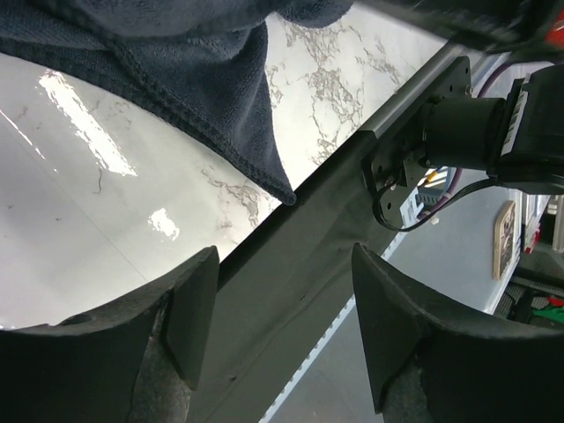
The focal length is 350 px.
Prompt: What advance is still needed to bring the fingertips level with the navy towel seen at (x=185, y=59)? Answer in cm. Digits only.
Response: 6.8

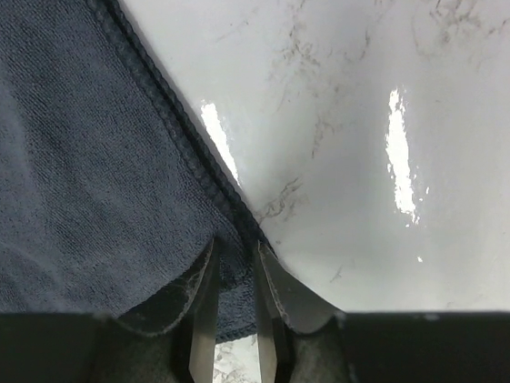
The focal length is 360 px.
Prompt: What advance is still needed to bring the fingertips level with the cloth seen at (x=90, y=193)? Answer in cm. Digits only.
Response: 2.6

